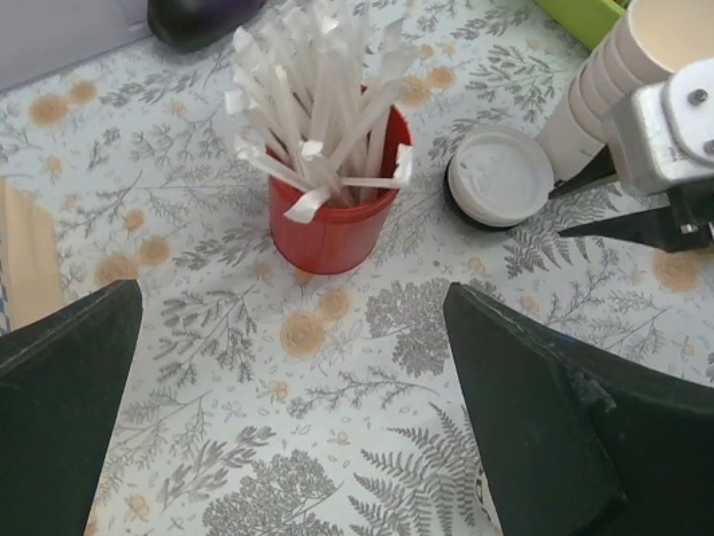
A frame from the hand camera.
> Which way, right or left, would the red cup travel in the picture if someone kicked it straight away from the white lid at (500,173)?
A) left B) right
A
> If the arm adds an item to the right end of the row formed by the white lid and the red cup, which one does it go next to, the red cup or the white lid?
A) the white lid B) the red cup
A
